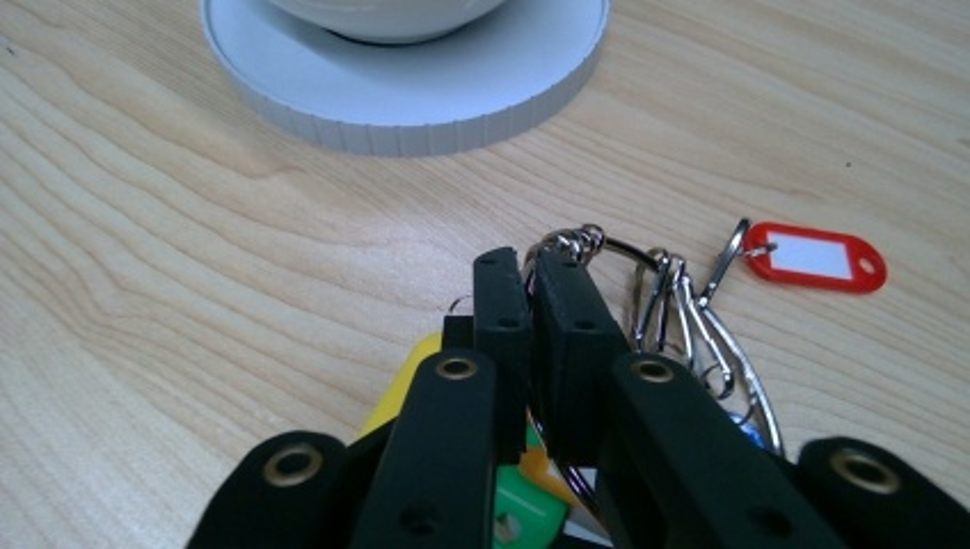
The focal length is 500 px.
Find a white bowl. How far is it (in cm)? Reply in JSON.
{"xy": [383, 28], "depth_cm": 16.6}
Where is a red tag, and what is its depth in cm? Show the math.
Pixel: (799, 257)
Edge pixels: (743, 247), (886, 269)
Size in the image = sqrt((886 - 743)^2 + (269 - 247)^2) = 145 px
True size: about 4.8 cm
Depth = focal length * true size / size in the image = 500 * 4.8 / 145 = 16.6 cm
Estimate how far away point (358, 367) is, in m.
0.14
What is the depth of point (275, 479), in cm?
5.6
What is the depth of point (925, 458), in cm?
13.8
